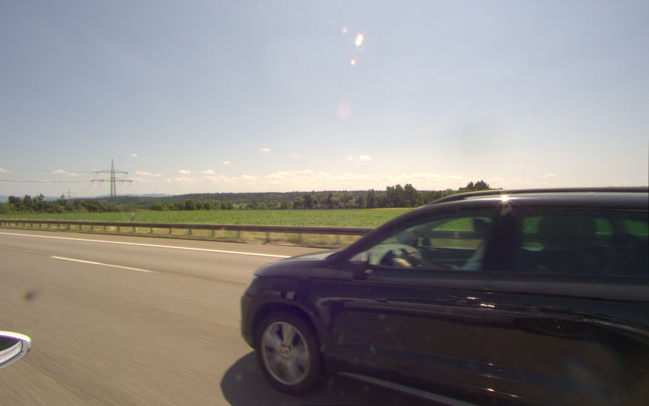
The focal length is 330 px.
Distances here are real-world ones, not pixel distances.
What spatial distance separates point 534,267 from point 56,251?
15410 mm

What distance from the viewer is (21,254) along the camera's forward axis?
1169 centimetres

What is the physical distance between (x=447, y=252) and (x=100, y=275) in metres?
8.08

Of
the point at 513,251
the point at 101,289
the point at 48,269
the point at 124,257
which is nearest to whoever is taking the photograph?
the point at 513,251

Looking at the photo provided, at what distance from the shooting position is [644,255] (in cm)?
186

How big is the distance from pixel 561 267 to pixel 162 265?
9.15m

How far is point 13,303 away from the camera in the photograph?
5.44 m

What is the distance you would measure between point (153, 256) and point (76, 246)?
597 centimetres

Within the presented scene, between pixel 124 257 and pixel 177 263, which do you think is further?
pixel 124 257

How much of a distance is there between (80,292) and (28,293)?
3.25 ft

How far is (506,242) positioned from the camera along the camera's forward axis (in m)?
2.08

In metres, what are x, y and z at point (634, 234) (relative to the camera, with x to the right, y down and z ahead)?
(1.79, 0.14, 1.92)

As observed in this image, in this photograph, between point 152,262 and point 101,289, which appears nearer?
point 101,289

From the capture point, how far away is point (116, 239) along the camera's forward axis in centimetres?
1796

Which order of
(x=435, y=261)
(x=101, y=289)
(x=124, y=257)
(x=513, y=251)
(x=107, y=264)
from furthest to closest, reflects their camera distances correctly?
(x=124, y=257) → (x=107, y=264) → (x=101, y=289) → (x=435, y=261) → (x=513, y=251)

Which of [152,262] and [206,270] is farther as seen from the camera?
[152,262]

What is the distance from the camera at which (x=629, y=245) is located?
6.40ft

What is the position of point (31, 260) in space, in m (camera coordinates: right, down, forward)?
(-9.06, 1.52, 10.25)

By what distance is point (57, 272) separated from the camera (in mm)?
8200

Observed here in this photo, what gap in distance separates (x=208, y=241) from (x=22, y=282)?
9739 mm

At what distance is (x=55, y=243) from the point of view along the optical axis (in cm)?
1561

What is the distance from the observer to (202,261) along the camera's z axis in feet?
33.1

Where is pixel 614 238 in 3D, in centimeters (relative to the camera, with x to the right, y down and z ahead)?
(174, 17, 200)
